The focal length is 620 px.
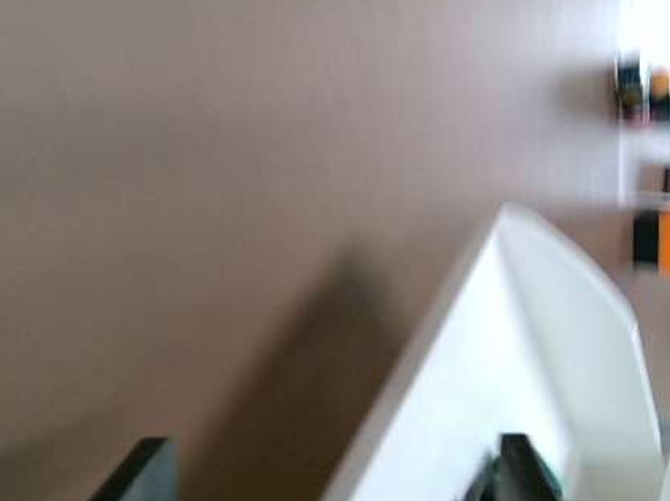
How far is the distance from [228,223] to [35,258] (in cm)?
8.0

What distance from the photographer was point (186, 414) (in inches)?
10.37

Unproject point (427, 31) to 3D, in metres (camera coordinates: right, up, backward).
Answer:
(0.055, 0.131, -0.360)

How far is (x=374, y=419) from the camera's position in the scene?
0.786ft

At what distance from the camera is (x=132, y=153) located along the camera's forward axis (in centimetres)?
22.8

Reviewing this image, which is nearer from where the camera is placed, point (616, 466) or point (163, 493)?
point (163, 493)

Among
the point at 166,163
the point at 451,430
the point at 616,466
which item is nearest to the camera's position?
the point at 166,163

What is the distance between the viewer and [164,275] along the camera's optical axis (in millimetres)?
245

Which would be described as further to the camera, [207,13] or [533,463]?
[207,13]

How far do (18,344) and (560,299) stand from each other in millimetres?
255

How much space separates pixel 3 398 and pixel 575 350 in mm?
288

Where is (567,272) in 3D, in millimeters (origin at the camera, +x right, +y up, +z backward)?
(121, -12, -314)

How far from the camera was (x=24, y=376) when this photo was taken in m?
0.210

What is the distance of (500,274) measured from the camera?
1.006ft

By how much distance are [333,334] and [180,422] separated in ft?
0.317

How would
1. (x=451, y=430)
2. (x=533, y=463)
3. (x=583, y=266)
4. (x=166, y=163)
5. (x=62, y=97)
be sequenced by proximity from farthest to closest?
(x=583, y=266) > (x=451, y=430) > (x=166, y=163) > (x=62, y=97) > (x=533, y=463)

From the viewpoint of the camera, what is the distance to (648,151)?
0.814m

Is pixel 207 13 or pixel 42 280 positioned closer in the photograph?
pixel 42 280

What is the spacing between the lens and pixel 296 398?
12.39 inches

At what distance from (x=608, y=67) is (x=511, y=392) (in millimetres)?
450

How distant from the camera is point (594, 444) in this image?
0.409m

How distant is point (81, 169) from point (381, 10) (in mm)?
186

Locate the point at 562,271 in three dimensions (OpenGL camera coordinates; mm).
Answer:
(118, -11, -313)
